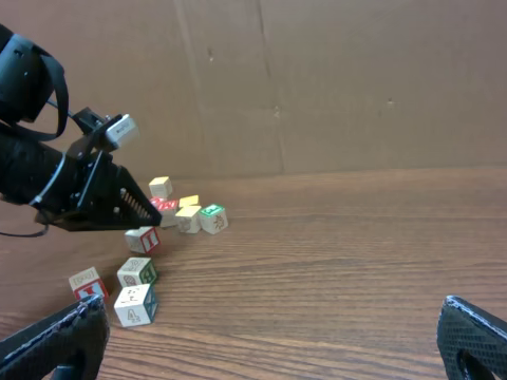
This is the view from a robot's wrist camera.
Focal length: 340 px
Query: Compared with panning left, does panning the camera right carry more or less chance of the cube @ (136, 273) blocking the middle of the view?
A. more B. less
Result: B
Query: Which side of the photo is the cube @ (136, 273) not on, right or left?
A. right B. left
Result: A
